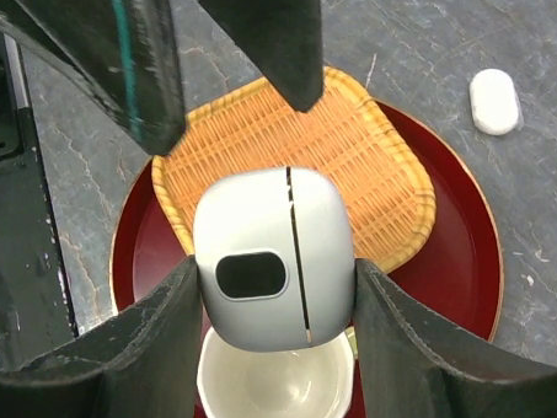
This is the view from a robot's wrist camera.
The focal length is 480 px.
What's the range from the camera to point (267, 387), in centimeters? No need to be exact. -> ~32 cm
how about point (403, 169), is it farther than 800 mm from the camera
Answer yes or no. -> no
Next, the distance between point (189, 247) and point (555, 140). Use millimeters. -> ~342 mm
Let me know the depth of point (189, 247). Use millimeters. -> ~367 mm
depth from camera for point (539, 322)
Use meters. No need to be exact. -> ~0.37 m
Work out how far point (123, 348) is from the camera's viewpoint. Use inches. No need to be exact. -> ~3 in
